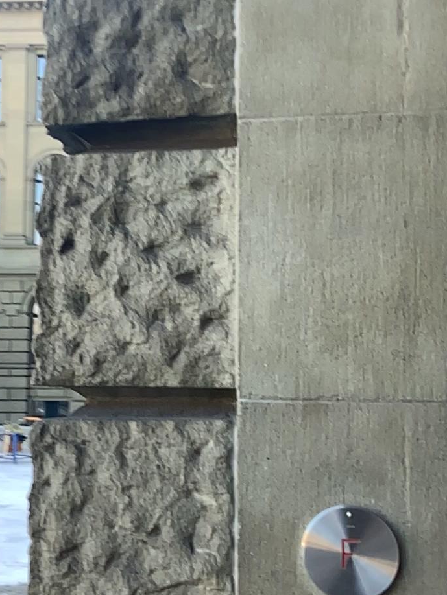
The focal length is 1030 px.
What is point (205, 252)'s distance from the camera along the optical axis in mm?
1907

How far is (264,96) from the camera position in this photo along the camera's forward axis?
187cm

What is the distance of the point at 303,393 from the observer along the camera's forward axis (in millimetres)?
1812

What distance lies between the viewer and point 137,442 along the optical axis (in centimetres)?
188

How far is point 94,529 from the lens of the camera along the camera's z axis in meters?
1.87

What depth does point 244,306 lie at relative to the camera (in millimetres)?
1841

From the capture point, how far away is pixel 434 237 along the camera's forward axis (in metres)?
1.83

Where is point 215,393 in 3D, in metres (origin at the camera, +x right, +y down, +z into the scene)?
(-0.01, 0.18, 1.89)

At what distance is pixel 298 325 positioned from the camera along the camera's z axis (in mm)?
1826

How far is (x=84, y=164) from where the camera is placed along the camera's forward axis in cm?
196

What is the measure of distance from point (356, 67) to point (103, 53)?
1.58 feet

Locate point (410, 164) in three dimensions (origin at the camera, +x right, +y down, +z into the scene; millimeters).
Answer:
(325, -232, 1839)

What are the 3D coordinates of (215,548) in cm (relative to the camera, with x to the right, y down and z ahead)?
(-1, 45, 185)
